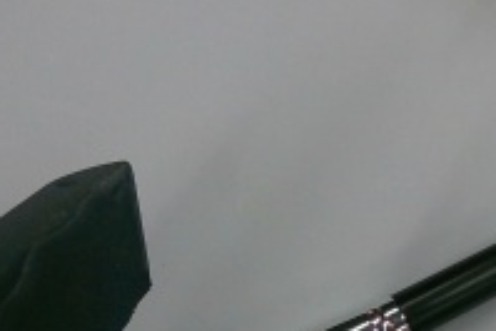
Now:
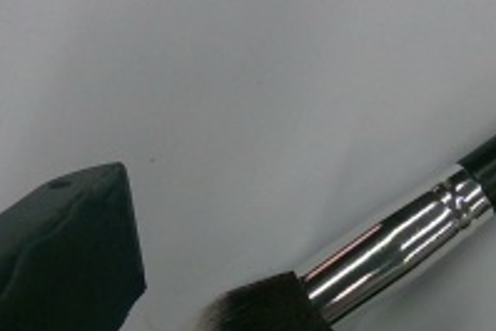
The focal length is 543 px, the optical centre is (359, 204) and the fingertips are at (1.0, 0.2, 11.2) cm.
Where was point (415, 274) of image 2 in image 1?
out of view
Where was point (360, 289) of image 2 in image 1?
out of view
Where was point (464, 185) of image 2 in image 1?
[392, 313]
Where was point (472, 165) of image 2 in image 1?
[400, 299]
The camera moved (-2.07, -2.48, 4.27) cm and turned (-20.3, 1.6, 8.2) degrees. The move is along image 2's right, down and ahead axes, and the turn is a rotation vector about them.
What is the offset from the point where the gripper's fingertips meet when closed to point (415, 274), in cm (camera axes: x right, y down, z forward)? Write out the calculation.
Match in image 1: out of view, so can't triangulate
Estimated depth ≈ 13.9 cm
Right of the camera = (x − centre x) × depth / focal length = (415 − 359) × 13.9 / 543 = 1.4 cm
Down from the camera = (y − centre y) × depth / focal length = (274 − 204) × 13.9 / 543 = 1.8 cm
From the fingertips = (right, down, depth) − fingertips = (1.4, 1.8, 13.9) − (1.0, 0.2, 11.2) = (0.4, 1.6, 2.7) cm
Between the fingers? no
